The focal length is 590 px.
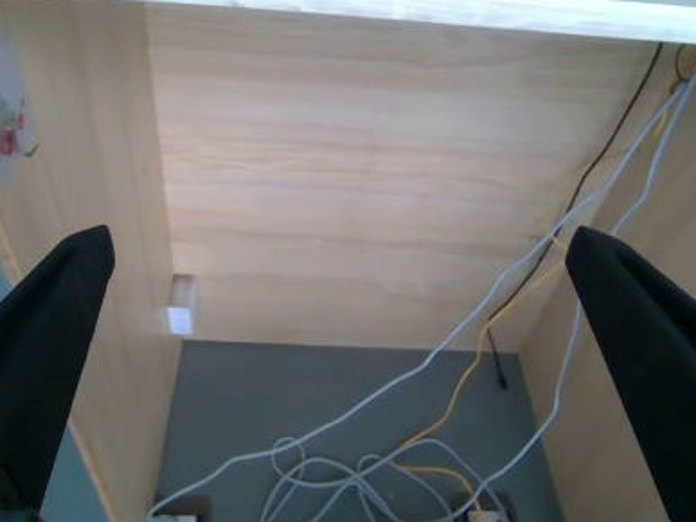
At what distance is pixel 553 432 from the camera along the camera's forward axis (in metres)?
1.220

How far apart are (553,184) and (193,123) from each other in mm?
599

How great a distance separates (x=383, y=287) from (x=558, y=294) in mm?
336

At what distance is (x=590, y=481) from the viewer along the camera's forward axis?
109.1cm

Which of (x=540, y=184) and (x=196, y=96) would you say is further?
(x=540, y=184)

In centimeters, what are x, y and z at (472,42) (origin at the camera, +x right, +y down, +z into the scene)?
(17.1, -30.3, 86.3)

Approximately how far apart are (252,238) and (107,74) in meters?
0.495

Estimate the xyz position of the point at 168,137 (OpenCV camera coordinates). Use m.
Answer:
(-0.278, -0.190, 0.926)

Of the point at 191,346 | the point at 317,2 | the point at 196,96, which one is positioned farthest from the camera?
the point at 191,346

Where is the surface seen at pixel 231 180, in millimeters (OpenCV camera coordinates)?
(-192, -131, 994)

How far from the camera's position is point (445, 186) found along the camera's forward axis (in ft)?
3.408

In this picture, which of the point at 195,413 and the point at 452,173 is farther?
the point at 195,413

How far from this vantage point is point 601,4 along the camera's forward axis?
278mm

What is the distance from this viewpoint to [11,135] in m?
0.382

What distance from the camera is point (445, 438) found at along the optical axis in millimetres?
1226

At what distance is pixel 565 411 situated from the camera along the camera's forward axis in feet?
3.867

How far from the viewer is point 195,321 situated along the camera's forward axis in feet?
3.790

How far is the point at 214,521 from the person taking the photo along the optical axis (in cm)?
106.5

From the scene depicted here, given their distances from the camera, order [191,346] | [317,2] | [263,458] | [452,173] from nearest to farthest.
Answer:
[317,2]
[452,173]
[263,458]
[191,346]

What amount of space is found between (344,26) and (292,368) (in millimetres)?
716

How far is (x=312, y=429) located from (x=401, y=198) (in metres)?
0.490

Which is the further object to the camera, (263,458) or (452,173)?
(263,458)

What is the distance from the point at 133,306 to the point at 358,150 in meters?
0.421
